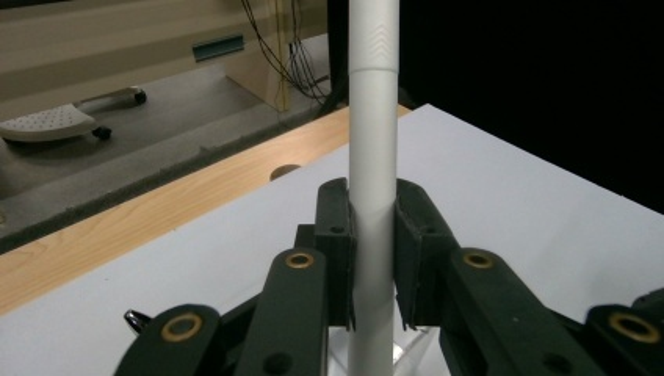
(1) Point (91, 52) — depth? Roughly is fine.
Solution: 110 centimetres
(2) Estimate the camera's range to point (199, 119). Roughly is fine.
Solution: 167 centimetres
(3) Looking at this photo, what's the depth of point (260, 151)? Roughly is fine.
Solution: 47 centimetres
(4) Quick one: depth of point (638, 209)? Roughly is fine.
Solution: 37 centimetres
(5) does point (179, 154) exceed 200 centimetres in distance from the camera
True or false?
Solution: false
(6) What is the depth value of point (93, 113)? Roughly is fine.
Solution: 169 centimetres
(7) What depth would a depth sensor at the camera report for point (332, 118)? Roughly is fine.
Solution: 54 centimetres
